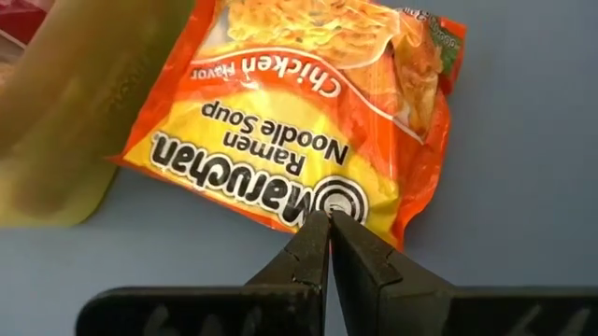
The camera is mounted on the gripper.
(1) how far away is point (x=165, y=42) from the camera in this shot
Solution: Approximately 17.4 cm.
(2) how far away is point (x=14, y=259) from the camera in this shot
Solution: Approximately 16.4 cm.
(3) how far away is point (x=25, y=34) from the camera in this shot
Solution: Approximately 11.8 cm.
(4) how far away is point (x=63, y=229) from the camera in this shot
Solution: Approximately 16.4 cm.
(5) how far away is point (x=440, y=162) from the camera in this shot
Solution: Approximately 12.9 cm.
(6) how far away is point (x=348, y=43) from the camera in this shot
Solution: Approximately 12.6 cm.
